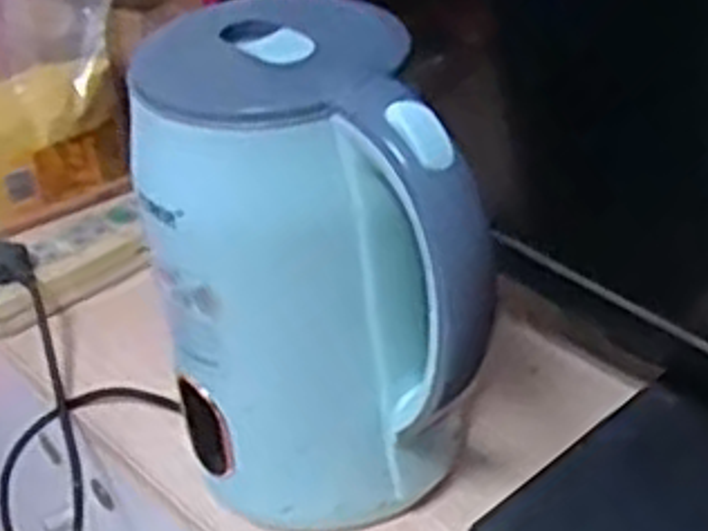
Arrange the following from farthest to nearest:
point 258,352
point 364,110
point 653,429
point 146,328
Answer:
point 146,328 → point 653,429 → point 258,352 → point 364,110

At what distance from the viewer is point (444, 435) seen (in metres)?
0.680

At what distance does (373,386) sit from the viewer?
615 millimetres

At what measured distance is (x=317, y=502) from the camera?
652mm

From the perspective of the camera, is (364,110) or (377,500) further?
(377,500)

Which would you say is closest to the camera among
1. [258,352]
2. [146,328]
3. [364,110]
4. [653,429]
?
[364,110]

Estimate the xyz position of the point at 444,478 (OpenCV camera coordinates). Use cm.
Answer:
(5.1, 12.0, 69.6)

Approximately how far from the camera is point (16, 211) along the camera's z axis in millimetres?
978

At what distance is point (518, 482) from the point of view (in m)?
0.681

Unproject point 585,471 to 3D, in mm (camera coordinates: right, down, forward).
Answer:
(127, 113, 673)

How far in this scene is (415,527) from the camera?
0.681 meters

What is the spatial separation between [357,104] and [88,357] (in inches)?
15.45

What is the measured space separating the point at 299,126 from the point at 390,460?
0.620ft

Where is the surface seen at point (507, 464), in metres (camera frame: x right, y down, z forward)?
(0.086, 0.113, 0.695)

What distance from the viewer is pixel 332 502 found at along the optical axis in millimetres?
653

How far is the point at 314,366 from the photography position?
24.34 inches

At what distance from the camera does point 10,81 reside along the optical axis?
3.198 ft

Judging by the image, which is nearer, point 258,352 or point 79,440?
point 258,352

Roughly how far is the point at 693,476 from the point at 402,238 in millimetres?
218

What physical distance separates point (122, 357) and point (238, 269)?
0.995 feet

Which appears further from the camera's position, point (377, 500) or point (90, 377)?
point (90, 377)

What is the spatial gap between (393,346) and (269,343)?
63 mm

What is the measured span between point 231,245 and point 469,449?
0.678ft
